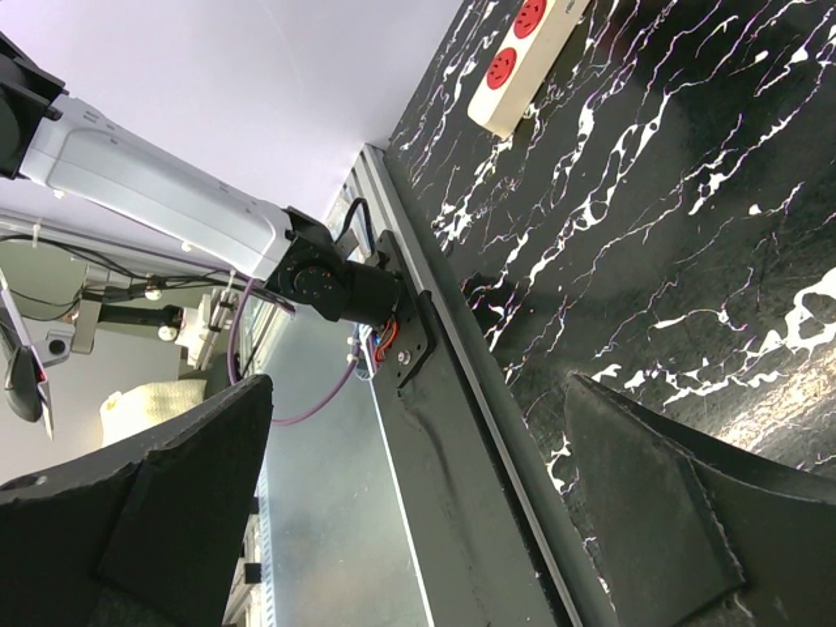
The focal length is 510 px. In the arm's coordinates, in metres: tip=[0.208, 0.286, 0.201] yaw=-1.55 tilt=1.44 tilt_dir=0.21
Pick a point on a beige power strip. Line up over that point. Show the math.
Beige power strip: at (536, 39)
Where the gripper would land: (739, 458)
Gap right in the picture ≈ -0.047 m
Gap up in the picture ≈ 0.340 m
Picture right, in the arm's axes = (cos(yaw), sin(yaw)) = (cos(-1.55), sin(-1.55)) = (0.021, -1.000)
Picture up, in the arm's axes = (-sin(yaw), cos(yaw)) = (1.000, 0.021)
Move = gap right × picture right + gap up × picture up = -0.047 × (0.021, -1.000) + 0.340 × (1.000, 0.021) = (0.339, 0.054) m
Goal = tip + move = (0.208, 0.286) + (0.339, 0.054) = (0.547, 0.340) m
Length of the move = √(0.339² + 0.054²) = 0.343 m
Lined up already (within 0.02 m)? 0.343 ≥ 0.02, so no
